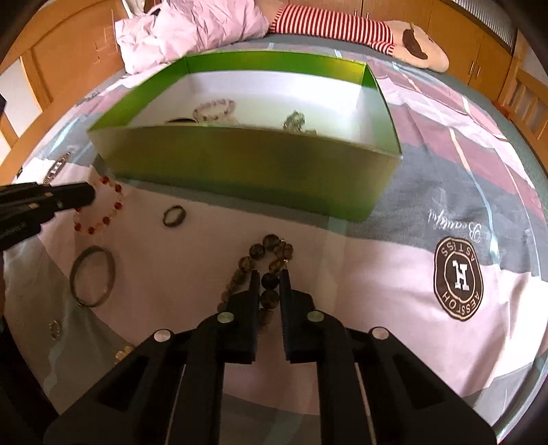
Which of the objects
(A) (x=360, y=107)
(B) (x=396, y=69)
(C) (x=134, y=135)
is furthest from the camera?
(B) (x=396, y=69)

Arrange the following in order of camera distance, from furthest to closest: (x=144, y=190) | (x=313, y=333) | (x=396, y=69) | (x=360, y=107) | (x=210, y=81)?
(x=396, y=69) > (x=210, y=81) > (x=360, y=107) > (x=144, y=190) > (x=313, y=333)

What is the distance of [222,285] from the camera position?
0.455 ft

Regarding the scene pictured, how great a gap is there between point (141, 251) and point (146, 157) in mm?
81

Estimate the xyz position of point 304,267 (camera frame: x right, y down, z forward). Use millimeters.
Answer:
(24, 31, 144)

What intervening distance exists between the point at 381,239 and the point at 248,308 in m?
0.12

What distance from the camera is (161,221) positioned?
166 millimetres

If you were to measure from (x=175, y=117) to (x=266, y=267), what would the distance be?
0.818ft

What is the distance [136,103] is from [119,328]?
249 millimetres

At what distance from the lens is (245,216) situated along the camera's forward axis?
0.17 m

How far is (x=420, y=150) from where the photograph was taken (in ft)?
0.69

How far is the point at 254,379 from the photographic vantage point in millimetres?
106

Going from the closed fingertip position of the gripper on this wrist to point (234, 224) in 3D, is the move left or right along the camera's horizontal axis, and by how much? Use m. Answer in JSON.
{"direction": "left", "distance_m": 0.029}

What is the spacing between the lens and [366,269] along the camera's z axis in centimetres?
14.0

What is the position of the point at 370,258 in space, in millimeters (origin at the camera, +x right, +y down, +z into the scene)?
(75, 26, 144)

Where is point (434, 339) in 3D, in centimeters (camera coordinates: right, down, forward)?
(12.7, 9.0, 10.7)

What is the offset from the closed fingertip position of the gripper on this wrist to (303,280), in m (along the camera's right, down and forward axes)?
(0.022, 0.002, 0.010)

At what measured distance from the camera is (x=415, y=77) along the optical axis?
39.9 centimetres

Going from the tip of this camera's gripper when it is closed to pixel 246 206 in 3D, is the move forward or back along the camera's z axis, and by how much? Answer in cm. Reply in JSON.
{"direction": "forward", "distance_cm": 4.2}

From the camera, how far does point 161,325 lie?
123mm

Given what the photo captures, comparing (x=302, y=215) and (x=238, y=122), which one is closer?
(x=302, y=215)

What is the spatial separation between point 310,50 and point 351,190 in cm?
56.2

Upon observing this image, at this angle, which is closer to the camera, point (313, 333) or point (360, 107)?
point (313, 333)

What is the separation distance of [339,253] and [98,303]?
0.673 ft

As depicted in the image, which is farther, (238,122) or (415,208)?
(238,122)

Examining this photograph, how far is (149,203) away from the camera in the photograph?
6.96 inches

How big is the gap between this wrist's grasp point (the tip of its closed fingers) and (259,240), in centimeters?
3.7
